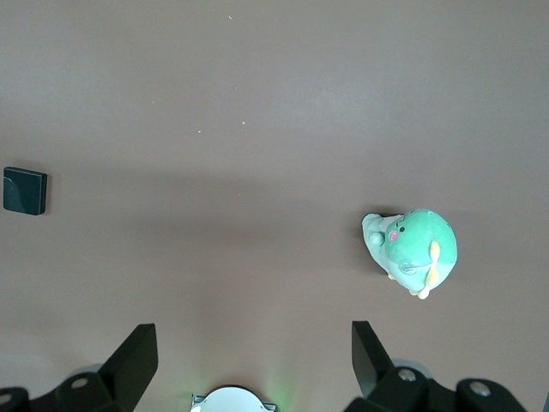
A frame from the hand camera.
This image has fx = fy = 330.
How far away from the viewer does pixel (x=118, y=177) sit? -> 63.6 centimetres
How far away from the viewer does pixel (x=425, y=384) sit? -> 10.0 centimetres
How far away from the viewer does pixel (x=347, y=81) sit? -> 58.5 centimetres
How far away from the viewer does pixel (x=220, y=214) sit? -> 64.5 centimetres
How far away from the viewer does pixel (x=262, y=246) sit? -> 65.7 centimetres
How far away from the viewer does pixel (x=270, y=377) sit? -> 72.1 centimetres
